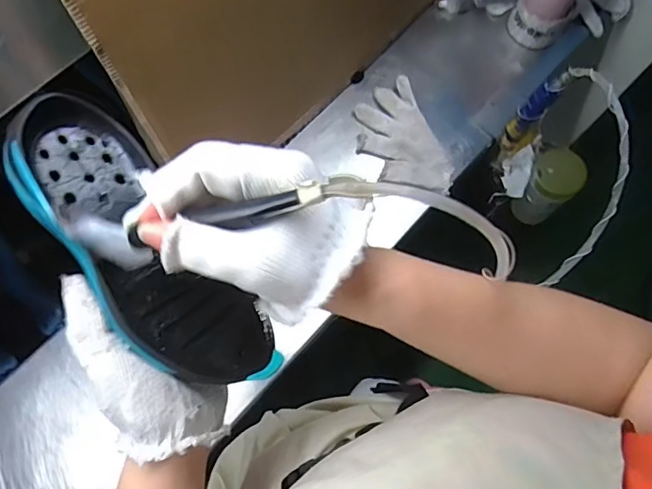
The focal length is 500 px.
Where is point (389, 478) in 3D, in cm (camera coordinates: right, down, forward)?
(3.0, 11.2, 24.1)

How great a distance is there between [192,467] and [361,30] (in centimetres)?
61.5

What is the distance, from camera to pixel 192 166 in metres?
0.250

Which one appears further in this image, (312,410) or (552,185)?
(552,185)

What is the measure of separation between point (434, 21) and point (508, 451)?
761 millimetres

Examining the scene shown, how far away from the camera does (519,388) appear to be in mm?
299

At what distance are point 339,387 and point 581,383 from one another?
0.572 metres

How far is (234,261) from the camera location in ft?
0.814

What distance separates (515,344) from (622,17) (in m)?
0.853

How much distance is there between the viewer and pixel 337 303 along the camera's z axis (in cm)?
27.5

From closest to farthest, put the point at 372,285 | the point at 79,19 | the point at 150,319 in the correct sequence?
the point at 372,285 < the point at 150,319 < the point at 79,19

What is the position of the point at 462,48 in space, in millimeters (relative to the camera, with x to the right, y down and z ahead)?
(223, -321, 826)

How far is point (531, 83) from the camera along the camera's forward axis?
31.70 inches

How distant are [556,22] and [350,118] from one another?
1.146 feet

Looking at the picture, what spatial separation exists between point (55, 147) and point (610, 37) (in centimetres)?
99.5

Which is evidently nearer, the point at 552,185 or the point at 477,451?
the point at 477,451

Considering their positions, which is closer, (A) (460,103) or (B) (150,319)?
(B) (150,319)

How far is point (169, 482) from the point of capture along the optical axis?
0.987 ft

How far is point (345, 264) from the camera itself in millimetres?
250

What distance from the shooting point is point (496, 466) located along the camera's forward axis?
0.220 m

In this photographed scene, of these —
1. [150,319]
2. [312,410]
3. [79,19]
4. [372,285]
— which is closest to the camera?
[372,285]

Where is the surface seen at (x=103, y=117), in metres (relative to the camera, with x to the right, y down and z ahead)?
(-0.141, -0.081, 0.320)

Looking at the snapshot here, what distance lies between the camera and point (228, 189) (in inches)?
9.89
